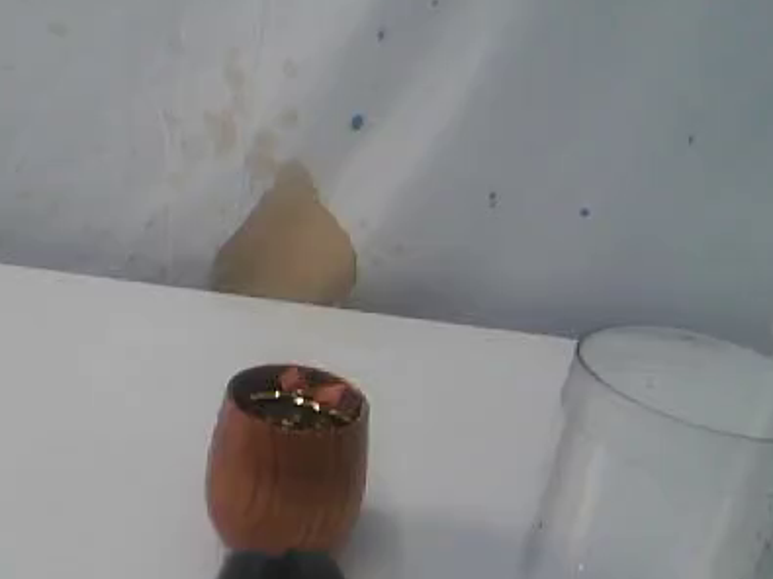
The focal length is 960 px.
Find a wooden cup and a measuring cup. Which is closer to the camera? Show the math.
Wooden cup: pixel (286, 460), depth: about 40.5 cm
Measuring cup: pixel (656, 546), depth: about 30.6 cm
Comparison: 30.6 < 40.5
Closer to the camera: measuring cup
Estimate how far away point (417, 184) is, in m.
0.740
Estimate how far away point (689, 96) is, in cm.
70.2
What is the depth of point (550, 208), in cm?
74.2
